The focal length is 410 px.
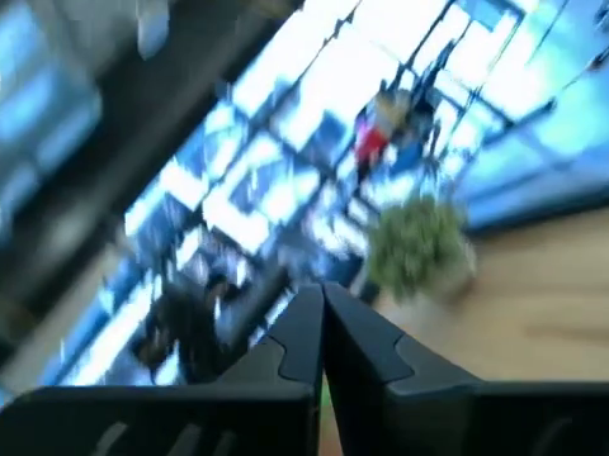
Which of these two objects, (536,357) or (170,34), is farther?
(170,34)

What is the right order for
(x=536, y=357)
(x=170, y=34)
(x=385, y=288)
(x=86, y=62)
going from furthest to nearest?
(x=170, y=34), (x=86, y=62), (x=385, y=288), (x=536, y=357)

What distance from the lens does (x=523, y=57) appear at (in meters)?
2.95

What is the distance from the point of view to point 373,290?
84.2 cm

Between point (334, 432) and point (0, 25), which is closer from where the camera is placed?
point (334, 432)

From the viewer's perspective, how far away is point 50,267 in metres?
2.57

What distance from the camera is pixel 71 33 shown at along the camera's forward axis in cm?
235.9

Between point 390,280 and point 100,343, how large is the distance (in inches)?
99.93

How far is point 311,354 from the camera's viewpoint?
6.7cm

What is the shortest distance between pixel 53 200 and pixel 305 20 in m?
2.20

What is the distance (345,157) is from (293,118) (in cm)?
47.6

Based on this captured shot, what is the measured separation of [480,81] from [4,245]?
3505mm

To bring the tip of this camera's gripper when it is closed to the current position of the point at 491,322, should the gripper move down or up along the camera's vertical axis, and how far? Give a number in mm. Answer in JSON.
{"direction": "down", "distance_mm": 84}

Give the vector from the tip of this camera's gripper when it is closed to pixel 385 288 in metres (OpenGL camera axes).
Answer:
(0.103, -0.063, -0.453)

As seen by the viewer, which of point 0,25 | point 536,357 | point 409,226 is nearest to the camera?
point 536,357

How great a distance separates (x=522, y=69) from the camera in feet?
9.66

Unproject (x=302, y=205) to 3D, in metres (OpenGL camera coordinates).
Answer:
(-0.019, 0.158, -2.950)

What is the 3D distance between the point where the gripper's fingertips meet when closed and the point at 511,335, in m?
0.37

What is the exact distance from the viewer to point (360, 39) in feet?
10.17

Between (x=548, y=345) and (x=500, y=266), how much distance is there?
15.9 centimetres

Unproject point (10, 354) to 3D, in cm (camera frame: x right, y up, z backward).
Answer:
(-183.8, -79.0, -244.5)

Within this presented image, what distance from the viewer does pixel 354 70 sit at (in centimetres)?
308.3

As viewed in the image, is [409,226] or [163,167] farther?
[163,167]

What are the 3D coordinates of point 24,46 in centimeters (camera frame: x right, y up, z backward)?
(-155.6, 101.2, -218.1)

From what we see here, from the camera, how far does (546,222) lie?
0.49 metres

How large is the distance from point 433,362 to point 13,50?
280.9 centimetres

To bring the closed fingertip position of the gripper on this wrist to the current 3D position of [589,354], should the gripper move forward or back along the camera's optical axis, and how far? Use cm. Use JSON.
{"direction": "forward", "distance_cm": 21.4}
